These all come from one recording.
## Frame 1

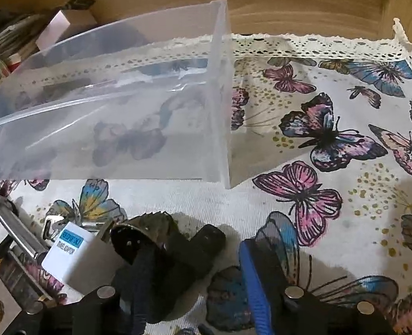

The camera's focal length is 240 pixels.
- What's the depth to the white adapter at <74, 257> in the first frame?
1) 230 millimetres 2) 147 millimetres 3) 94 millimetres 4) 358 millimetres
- 3
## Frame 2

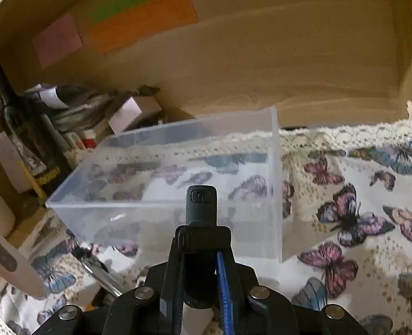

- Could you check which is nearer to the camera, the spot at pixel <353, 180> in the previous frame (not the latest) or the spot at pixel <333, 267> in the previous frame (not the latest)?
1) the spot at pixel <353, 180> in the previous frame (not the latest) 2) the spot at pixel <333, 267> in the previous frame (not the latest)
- 2
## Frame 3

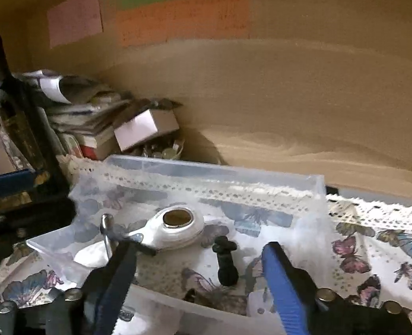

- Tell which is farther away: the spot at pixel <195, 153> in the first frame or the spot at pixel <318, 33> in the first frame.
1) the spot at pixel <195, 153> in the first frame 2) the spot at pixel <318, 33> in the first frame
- 2
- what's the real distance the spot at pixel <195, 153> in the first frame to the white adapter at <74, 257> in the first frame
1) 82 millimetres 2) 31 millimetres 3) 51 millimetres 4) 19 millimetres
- 1
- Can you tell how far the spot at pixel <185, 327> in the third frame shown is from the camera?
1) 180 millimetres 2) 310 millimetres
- 1
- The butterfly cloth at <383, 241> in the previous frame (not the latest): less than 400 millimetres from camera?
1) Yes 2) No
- 1
